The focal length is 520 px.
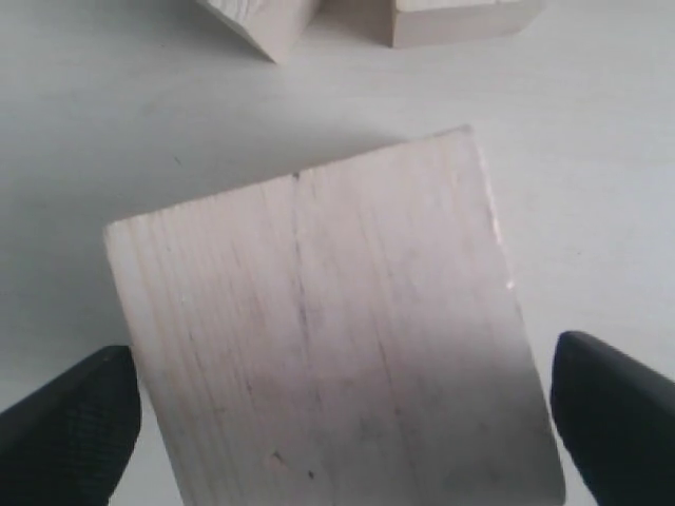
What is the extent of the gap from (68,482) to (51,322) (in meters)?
0.12

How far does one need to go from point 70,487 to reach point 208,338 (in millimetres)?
34

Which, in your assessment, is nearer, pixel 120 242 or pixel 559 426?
pixel 120 242

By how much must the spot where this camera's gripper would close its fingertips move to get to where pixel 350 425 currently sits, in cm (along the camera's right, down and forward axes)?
(0.1, 0.3, -2.2)

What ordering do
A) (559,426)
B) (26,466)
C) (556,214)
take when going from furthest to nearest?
(556,214) > (559,426) > (26,466)

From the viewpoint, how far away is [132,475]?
0.20 m

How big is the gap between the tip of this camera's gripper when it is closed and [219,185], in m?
0.09

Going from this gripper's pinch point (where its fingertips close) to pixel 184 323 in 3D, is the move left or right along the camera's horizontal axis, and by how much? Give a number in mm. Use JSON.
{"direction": "left", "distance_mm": 30}

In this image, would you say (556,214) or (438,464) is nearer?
(438,464)

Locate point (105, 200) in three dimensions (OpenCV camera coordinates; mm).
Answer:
(-84, -12, 191)

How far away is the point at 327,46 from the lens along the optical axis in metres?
0.18

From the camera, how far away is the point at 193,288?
0.10 m

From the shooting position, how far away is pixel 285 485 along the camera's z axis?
0.329 ft

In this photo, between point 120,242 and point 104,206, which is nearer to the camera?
point 120,242

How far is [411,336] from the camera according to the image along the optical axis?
0.10m

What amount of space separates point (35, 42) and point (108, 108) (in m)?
0.03

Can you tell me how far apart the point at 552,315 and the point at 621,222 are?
39 millimetres

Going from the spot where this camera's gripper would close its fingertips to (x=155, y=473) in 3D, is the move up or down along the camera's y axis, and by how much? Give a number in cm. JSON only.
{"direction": "down", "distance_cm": 6.0}

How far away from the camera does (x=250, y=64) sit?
181 millimetres

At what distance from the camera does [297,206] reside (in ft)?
0.31

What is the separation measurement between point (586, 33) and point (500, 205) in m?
0.06

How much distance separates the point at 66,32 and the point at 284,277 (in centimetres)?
14.5

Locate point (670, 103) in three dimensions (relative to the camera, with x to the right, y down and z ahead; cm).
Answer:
(11.0, -4.2, 17.2)

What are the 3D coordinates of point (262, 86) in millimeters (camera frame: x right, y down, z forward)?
(-26, -51, 182)

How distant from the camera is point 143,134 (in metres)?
0.19

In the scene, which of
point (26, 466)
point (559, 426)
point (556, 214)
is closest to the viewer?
point (26, 466)

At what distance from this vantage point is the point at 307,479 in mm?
100
